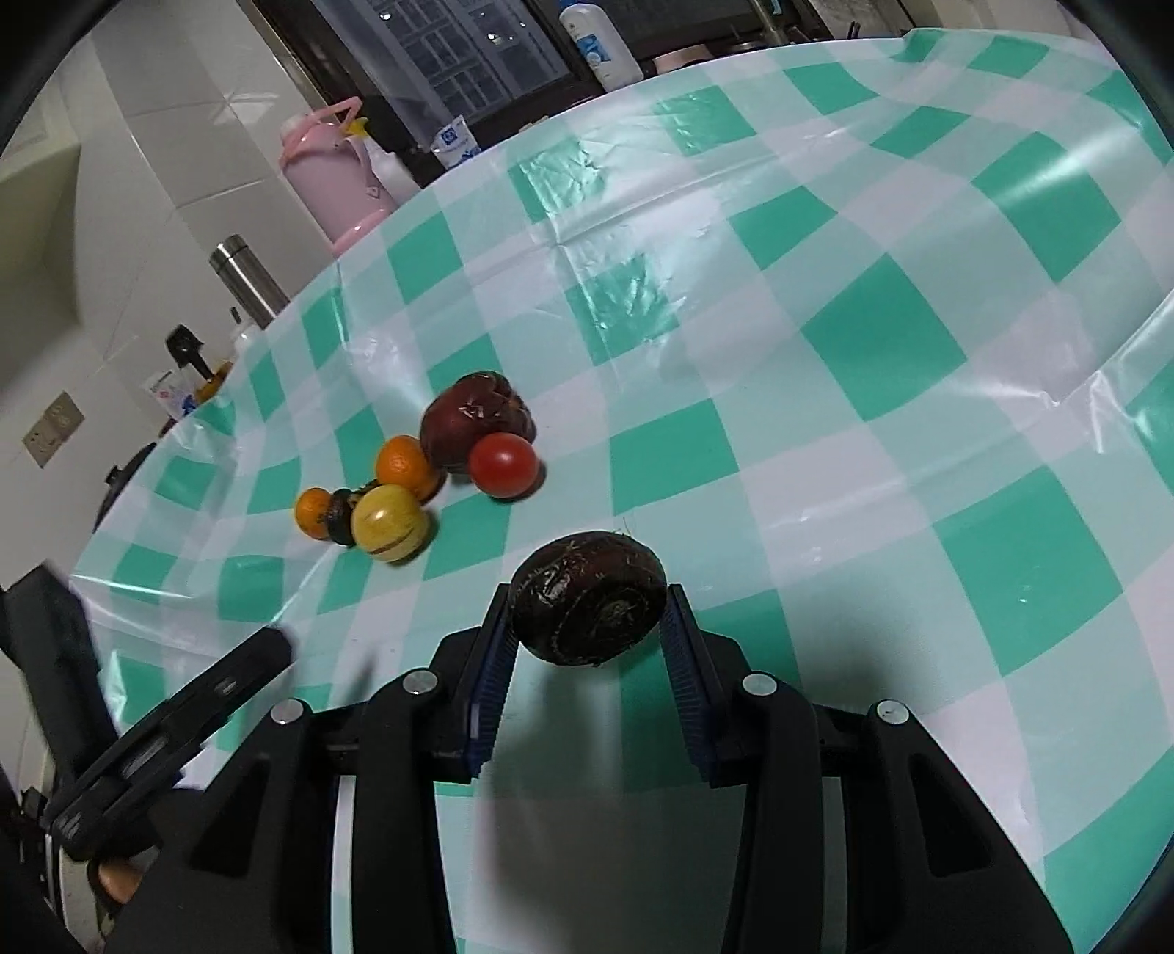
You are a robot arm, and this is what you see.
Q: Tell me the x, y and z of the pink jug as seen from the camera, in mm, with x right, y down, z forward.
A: (-413, -495, 491)
